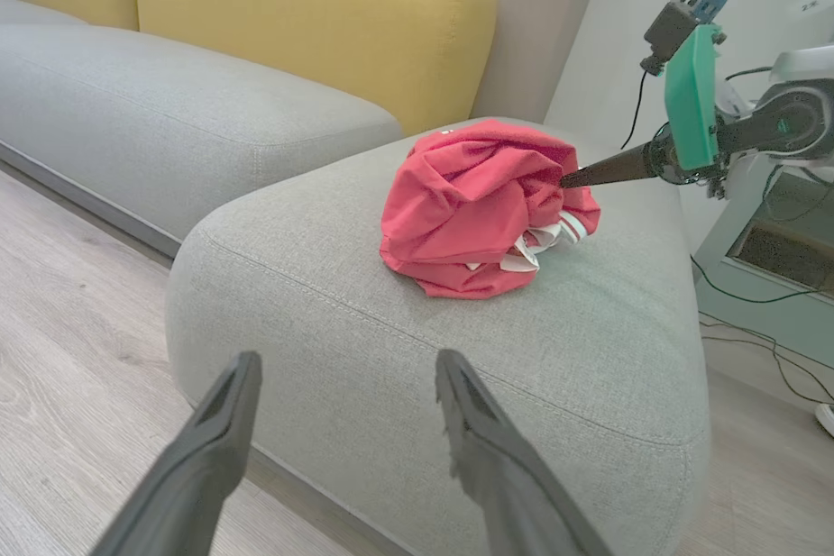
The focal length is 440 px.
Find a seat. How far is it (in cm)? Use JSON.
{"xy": [344, 269], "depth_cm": 41.4}
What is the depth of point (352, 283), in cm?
40.4
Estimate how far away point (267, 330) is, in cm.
42.4
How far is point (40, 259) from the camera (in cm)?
91.6
